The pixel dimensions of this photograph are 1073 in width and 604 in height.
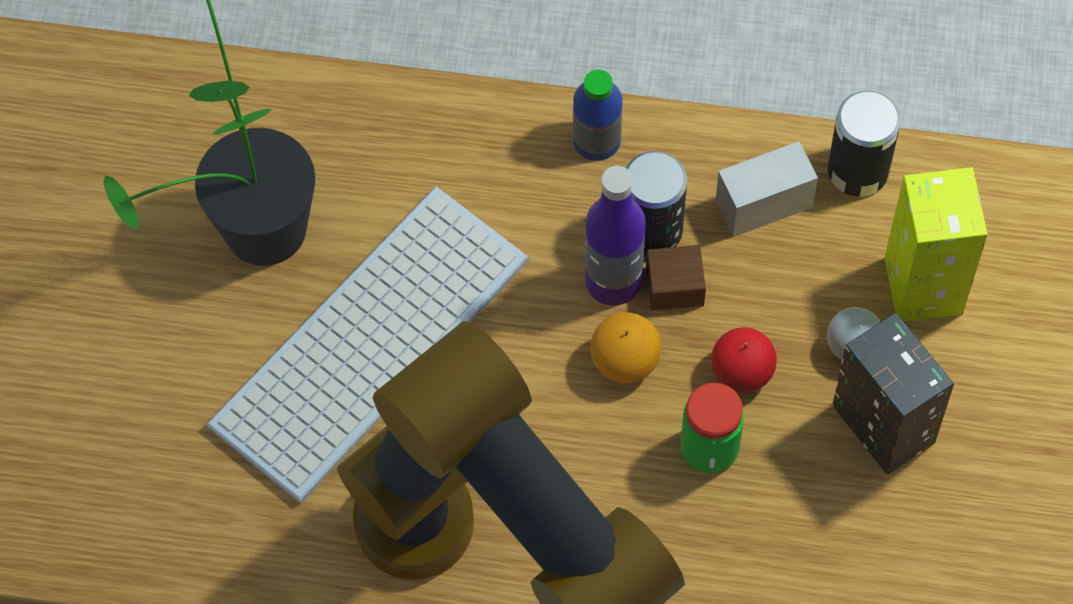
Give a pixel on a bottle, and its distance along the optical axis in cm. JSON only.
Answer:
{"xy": [614, 241], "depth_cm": 280.4}

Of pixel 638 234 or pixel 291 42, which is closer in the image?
pixel 638 234

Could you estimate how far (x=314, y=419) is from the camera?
9.416 ft

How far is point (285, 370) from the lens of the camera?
289.0 centimetres

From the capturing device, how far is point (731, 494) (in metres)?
2.846

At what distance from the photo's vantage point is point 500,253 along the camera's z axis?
9.658ft

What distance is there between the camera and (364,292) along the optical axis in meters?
2.930

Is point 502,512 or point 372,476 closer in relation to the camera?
point 502,512

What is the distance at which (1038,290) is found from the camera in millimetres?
2938

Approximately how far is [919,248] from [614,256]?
0.307 m

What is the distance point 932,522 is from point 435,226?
605 mm

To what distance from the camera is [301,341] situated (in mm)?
2904

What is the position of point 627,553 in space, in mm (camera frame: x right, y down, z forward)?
(79, 217, 2415)

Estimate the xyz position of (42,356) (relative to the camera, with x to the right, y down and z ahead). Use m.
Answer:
(-0.516, 0.056, 2.918)

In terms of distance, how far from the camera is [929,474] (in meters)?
2.853

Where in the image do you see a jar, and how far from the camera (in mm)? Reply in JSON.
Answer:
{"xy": [712, 428], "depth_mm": 2764}

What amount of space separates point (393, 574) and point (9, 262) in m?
0.546

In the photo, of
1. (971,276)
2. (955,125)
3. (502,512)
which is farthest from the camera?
(955,125)

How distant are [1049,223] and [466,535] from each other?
71.4 centimetres
